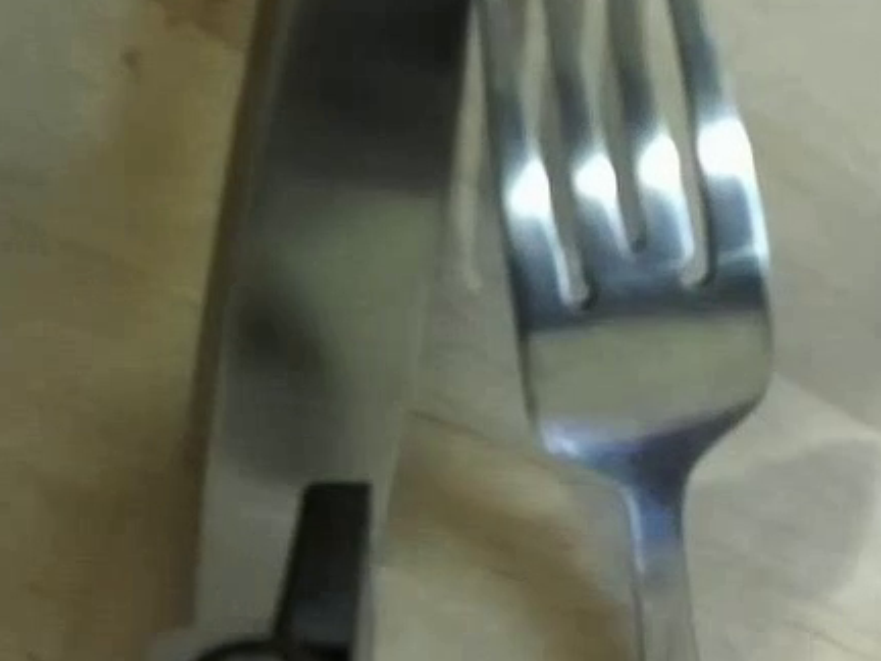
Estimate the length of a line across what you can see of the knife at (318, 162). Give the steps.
True span ~ 2.3 cm
Edge pixels: (232, 148), (451, 185)
Apparent span = sqrt((451 - 232)**2 + (185 - 148)**2) = 222 px
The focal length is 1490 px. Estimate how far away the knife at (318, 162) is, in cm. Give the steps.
Depth = focal length * true span / apparent span = 1490 * 2.3 / 222 = 15.4 cm
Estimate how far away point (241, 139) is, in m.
0.155
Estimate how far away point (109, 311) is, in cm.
16.4
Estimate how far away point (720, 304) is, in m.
0.155
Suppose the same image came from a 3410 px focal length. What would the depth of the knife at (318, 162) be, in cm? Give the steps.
Depth = focal length * true span / apparent span = 3410 * 2.3 / 222 = 35.3 cm
